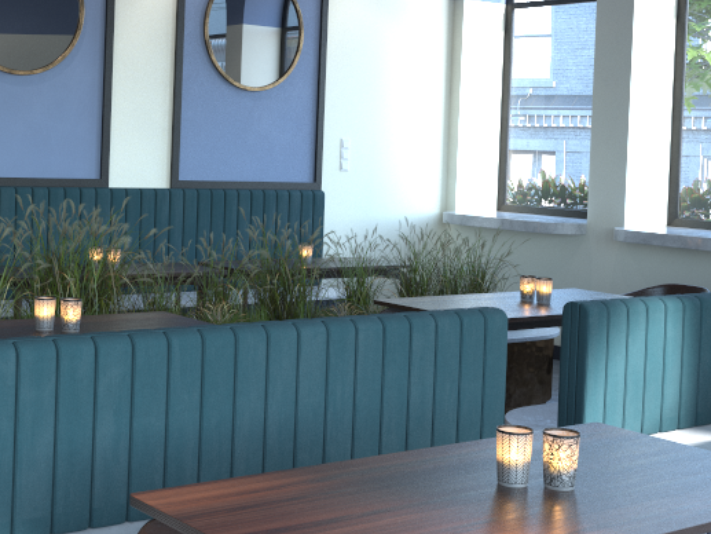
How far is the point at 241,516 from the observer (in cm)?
235

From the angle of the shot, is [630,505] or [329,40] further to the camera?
[329,40]

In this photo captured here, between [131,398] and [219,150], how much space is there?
5316 mm

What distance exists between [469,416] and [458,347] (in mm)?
234

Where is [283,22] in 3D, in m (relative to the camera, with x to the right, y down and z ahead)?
(-0.51, -1.74, 8.62)

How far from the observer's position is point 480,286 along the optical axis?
7260 mm

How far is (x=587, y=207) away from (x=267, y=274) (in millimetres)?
3320

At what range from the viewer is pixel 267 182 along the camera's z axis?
8.66m

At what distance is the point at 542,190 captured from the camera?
9.75m

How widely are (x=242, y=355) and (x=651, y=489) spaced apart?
1191 millimetres

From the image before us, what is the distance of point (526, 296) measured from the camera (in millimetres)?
6056

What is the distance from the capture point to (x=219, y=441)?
340cm

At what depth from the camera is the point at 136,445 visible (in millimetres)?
3229

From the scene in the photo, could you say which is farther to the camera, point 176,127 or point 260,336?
point 176,127

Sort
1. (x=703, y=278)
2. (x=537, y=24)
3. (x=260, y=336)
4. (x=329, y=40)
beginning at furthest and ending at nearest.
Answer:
(x=537, y=24)
(x=329, y=40)
(x=703, y=278)
(x=260, y=336)

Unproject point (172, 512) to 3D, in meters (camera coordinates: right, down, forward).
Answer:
(-0.35, 0.47, 2.35)

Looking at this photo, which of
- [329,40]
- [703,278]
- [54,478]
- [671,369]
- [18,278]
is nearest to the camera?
[54,478]

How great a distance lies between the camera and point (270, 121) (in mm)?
8651

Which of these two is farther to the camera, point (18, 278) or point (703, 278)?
point (703, 278)

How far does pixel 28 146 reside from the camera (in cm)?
746

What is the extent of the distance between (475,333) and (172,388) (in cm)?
115

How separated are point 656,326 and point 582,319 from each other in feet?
1.27

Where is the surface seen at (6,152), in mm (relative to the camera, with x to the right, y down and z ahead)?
(-2158, -705, 7365)
